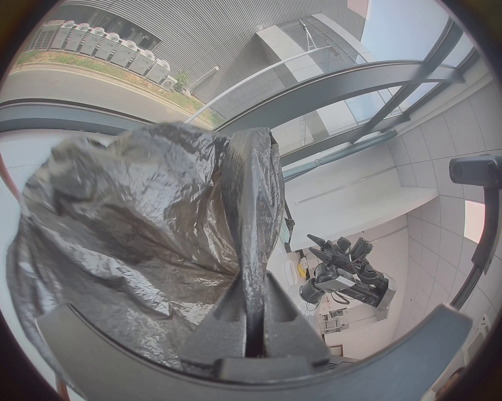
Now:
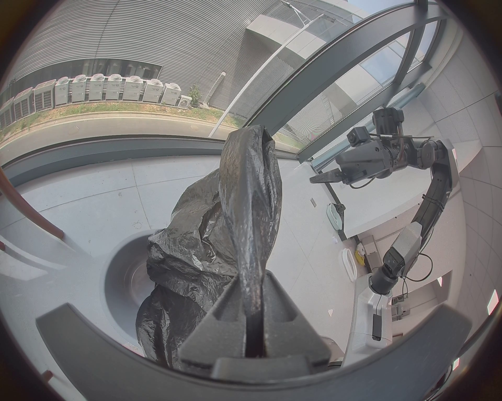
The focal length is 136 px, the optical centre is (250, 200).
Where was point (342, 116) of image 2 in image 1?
[313, 140]
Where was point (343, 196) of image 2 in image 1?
[295, 212]
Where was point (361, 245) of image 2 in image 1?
[305, 259]
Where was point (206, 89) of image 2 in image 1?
[194, 78]
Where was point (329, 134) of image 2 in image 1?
[297, 154]
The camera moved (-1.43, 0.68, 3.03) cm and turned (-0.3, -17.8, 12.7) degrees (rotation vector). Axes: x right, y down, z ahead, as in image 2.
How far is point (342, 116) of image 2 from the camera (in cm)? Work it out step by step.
Same point in image 1: (313, 140)
Lens distortion: too large to triangulate
Estimated depth ≈ 145.9 cm
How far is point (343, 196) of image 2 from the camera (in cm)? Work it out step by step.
Same point in image 1: (295, 212)
Lens distortion: too large to triangulate
Estimated depth ≈ 252.5 cm
